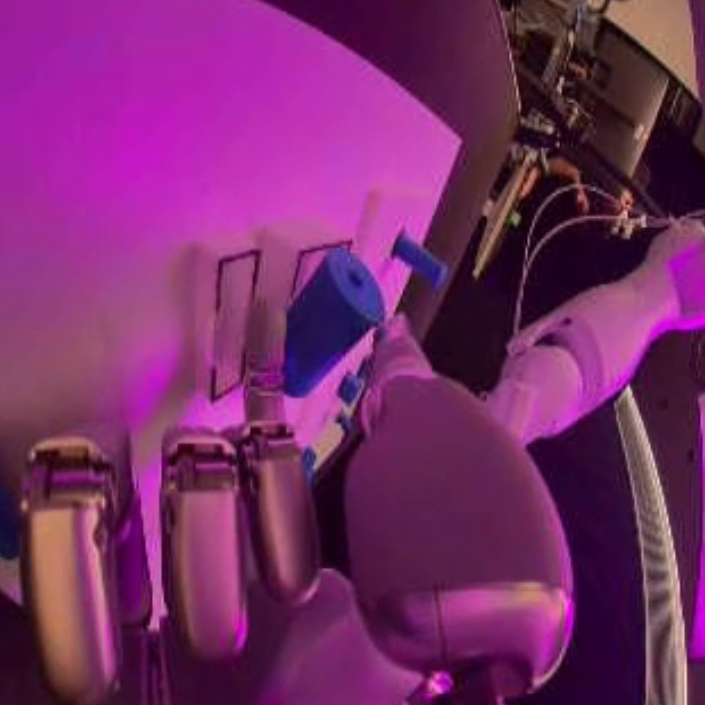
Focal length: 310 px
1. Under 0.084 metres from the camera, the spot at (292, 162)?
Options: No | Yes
No
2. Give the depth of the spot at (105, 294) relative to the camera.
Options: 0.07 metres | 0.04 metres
0.07 metres
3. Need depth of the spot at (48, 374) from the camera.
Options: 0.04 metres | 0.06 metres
0.06 metres
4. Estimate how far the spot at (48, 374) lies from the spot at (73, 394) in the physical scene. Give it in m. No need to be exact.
0.01 metres.
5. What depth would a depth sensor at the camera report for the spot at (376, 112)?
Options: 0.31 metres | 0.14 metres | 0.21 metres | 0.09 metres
0.14 metres
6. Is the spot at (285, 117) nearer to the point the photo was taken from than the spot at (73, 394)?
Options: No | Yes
No
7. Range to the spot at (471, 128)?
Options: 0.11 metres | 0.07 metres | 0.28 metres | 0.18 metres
0.28 metres
